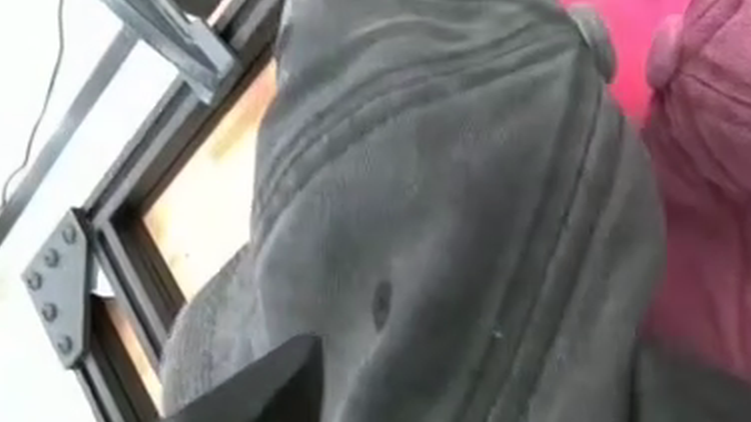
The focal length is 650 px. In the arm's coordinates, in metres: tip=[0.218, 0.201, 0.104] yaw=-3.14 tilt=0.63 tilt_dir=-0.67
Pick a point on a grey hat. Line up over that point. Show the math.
Grey hat: pixel (454, 249)
Spot straight below the gripper: (476, 366)
Gap right in the picture ~ -0.001 m
Gap up in the picture ~ 0.019 m
Picture right, in the arm's axes = (cos(yaw), sin(yaw)) = (cos(-3.14), sin(-3.14)) = (-1.000, -0.002)
Picture up, in the arm's axes = (-sin(yaw), cos(yaw)) = (0.002, -1.000)
Move = gap right * picture right + gap up * picture up = -0.001 * (-1.000, -0.002) + 0.019 * (0.002, -1.000) = (0.001, -0.019) m
Goal = tip + move = (0.218, 0.201) + (0.001, -0.019) = (0.219, 0.182) m
Distance to move = sqrt(0.001**2 + (-0.019)**2) = 0.019 m
Lined up before moving (within 0.02 m)? 0.019 < 0.02, so yes
